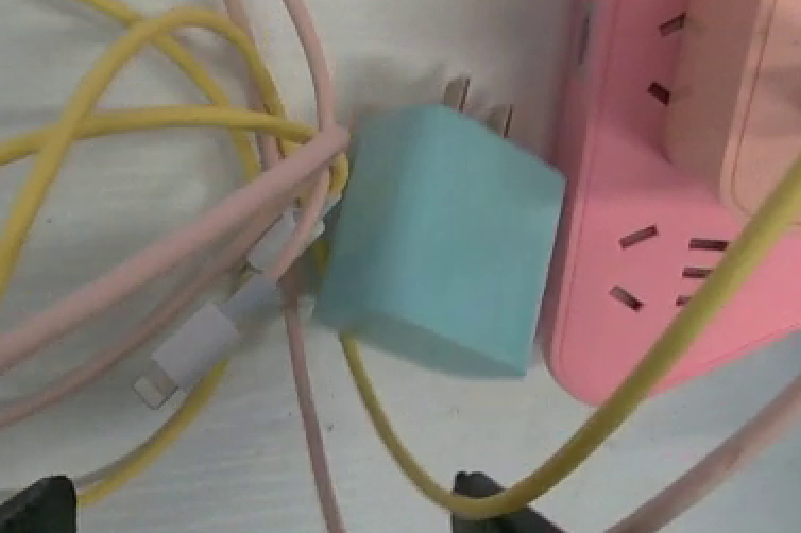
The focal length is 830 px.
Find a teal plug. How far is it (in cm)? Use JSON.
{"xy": [451, 213], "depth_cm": 15.1}
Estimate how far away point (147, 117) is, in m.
0.152
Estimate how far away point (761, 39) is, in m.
0.118
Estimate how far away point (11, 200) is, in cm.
15.2
